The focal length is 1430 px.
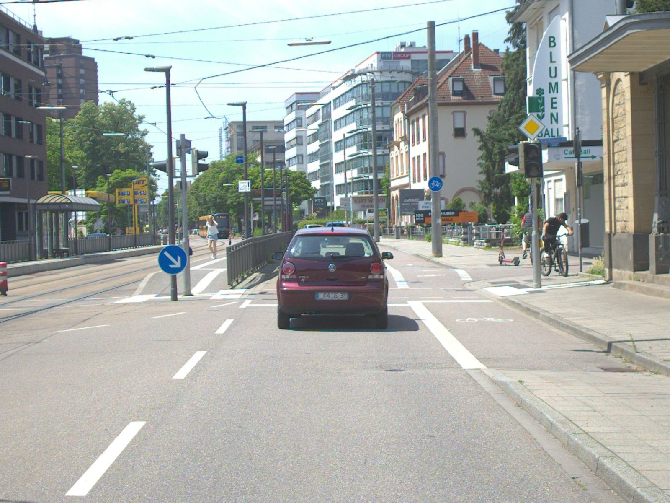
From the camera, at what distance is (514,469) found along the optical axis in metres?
8.71

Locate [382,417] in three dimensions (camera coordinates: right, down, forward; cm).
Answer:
(36, 126, 1096)

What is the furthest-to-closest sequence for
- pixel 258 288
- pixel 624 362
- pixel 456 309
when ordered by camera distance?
pixel 258 288 > pixel 456 309 > pixel 624 362

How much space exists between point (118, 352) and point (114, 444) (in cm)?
718

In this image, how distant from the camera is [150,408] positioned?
1135cm

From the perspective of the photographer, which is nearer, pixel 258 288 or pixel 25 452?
pixel 25 452

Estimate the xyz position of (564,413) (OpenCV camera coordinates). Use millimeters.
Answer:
(1694, 1185, 10603)

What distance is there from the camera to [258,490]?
7958 mm

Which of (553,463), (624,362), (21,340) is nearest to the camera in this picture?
(553,463)

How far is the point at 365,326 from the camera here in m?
20.2

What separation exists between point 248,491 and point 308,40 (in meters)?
49.3

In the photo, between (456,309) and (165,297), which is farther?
(165,297)

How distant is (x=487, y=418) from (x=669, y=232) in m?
16.1

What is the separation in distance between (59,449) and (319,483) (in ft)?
6.83

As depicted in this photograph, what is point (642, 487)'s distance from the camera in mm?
7746

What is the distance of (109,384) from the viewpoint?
13.2 metres

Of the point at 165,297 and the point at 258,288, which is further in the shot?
the point at 258,288

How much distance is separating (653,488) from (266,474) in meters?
2.26

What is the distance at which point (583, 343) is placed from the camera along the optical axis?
17955 millimetres

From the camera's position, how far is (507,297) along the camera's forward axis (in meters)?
27.7

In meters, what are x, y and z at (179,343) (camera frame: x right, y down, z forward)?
(-1.92, 1.13, 17.78)

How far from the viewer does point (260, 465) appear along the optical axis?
8824mm

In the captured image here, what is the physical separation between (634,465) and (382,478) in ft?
4.83
